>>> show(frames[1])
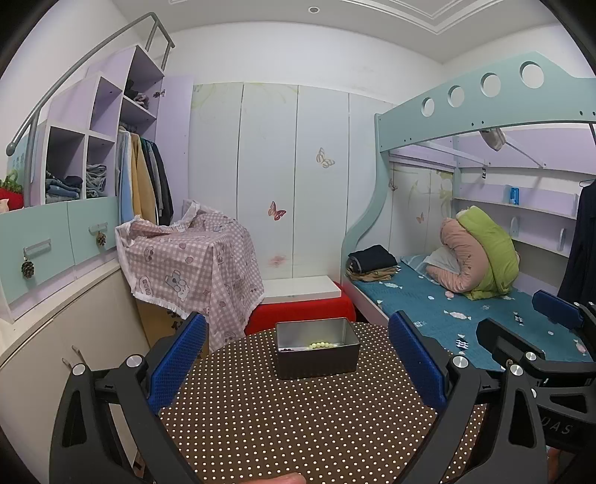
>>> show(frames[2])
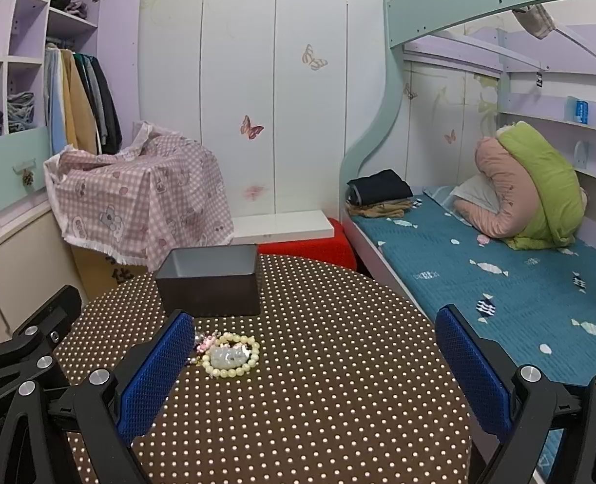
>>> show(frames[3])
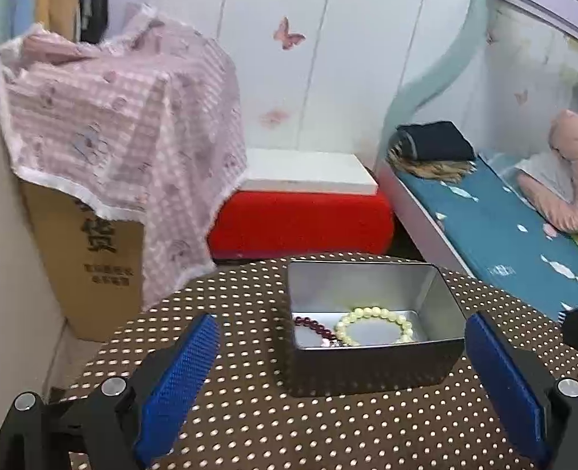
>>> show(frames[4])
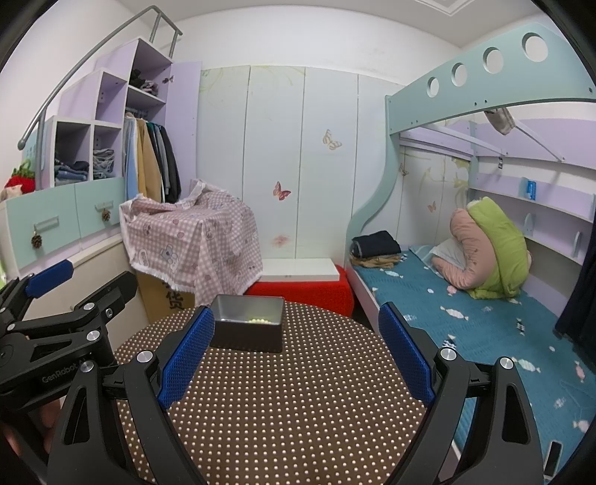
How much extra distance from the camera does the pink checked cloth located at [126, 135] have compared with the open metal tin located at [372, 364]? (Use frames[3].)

0.40 m farther.

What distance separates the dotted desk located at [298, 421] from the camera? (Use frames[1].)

It's 0.27 m away.

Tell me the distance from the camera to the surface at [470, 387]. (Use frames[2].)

Its depth is about 0.07 m.

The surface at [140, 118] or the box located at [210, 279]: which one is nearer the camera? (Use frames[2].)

the box located at [210, 279]

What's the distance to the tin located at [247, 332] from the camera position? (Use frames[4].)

Roughly 0.38 m from the viewpoint.

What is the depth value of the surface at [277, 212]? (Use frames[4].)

About 1.65 m.

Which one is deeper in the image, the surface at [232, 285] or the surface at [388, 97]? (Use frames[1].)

Probably the surface at [388, 97].

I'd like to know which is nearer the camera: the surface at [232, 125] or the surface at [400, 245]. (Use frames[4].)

The surface at [232, 125] sits closer.

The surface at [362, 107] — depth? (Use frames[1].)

Estimated at 1.52 m.

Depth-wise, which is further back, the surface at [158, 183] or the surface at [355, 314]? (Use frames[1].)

The surface at [355, 314] is the farther one.

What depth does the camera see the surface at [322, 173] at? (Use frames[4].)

That's 1.57 m.

